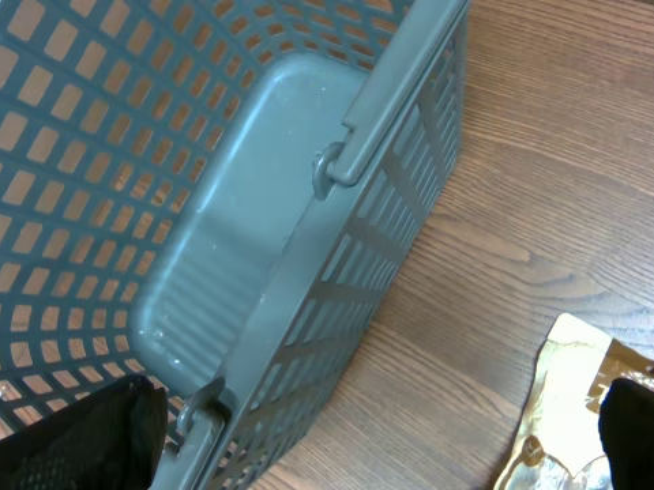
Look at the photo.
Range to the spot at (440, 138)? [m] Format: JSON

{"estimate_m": 0.281}

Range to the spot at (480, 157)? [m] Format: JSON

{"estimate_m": 0.405}

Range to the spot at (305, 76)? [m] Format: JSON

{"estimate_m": 0.470}

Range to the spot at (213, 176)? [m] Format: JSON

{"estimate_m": 0.484}

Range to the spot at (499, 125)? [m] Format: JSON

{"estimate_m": 0.403}

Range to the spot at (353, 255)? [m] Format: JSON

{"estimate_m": 0.234}

